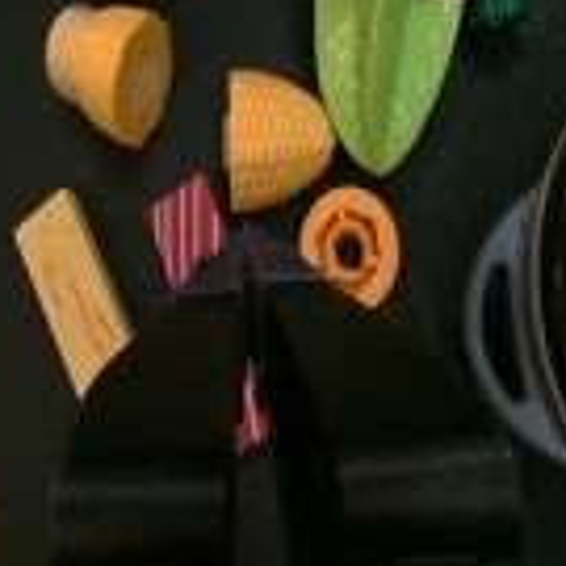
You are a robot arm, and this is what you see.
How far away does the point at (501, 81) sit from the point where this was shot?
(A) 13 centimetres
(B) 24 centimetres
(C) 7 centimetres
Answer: (B)
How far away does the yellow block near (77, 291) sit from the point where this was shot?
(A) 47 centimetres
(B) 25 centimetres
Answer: (B)
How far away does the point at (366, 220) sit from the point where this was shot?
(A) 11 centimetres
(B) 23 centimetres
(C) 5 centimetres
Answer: (B)
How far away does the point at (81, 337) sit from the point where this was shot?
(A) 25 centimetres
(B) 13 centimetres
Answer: (A)
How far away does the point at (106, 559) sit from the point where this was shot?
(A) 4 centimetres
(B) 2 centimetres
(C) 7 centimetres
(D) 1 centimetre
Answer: (C)
